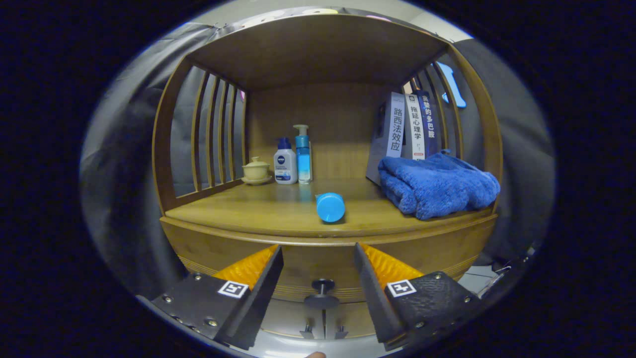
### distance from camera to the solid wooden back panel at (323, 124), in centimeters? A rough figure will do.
49 cm.

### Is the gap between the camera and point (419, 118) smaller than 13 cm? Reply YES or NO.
NO.

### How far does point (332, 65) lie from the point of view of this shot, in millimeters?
330 mm.

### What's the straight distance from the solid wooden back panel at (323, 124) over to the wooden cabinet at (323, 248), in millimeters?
449 mm.

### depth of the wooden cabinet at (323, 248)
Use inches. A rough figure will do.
6 in.

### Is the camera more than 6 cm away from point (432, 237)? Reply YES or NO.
YES.

